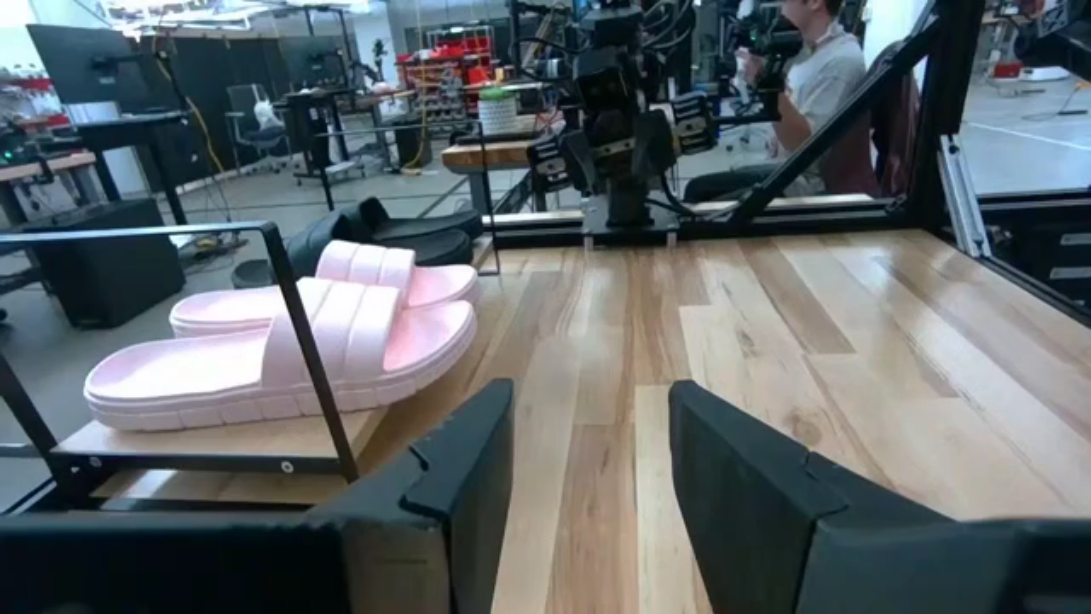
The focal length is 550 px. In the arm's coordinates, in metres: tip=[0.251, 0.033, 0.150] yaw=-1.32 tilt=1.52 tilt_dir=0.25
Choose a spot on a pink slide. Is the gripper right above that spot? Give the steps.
Pink slide: at (173, 384)
Spot straight below the gripper: below the picture
Error right in the picture ≈ -0.255 m
Error up in the picture ≈ 0.204 m
Picture right, in the arm's axes = (cos(yaw), sin(yaw)) = (cos(-1.32), sin(-1.32)) = (0.248, -0.969)
Picture up, in the arm's axes = (-sin(yaw), cos(yaw)) = (0.969, 0.248)
Move = error right × picture right + error up × picture up = -0.255 × (0.248, -0.969) + 0.204 × (0.969, 0.248) = (0.134, 0.298) m
New position = tip + move = (0.251, 0.033) + (0.134, 0.298) = (0.385, 0.331) m
Length of the move = √(0.134² + 0.298²) = 0.327 m
Lined up (within 0.02 m)? 0.327 ≥ 0.02, so no
